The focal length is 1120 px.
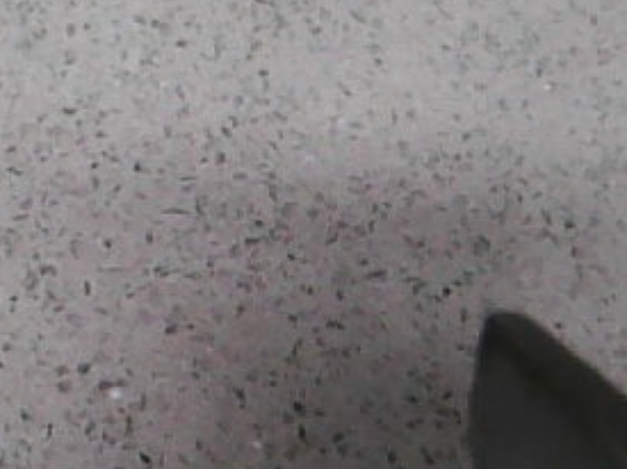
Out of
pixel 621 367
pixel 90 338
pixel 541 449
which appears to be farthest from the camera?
pixel 621 367

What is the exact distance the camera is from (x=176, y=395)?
0.235 meters

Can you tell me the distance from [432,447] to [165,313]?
0.202 ft

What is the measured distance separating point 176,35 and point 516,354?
161 millimetres

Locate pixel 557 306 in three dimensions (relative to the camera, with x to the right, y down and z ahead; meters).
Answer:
(0.053, 0.015, 0.257)

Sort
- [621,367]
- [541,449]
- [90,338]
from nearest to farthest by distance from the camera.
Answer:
[541,449], [90,338], [621,367]

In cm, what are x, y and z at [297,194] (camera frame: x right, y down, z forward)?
(-0.3, -0.9, 24.9)

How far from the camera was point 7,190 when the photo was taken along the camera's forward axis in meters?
0.235

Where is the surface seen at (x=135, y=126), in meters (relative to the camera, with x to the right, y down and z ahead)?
(-0.039, -0.024, 0.244)

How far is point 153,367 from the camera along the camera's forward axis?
235 millimetres

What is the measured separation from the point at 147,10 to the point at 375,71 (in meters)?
0.054

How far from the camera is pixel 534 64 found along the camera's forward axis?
10.57 inches

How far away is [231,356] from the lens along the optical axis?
9.39 inches

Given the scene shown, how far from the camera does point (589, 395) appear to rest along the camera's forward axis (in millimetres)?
100

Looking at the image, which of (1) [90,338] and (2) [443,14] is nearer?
(1) [90,338]

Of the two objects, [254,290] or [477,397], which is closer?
[477,397]

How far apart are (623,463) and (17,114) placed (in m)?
0.178

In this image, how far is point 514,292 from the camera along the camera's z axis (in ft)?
0.839

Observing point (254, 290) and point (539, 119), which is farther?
point (539, 119)

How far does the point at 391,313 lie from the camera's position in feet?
0.815

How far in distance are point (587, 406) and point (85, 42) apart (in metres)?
0.174

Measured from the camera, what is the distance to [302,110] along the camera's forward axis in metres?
0.253

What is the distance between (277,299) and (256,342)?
0.033 feet
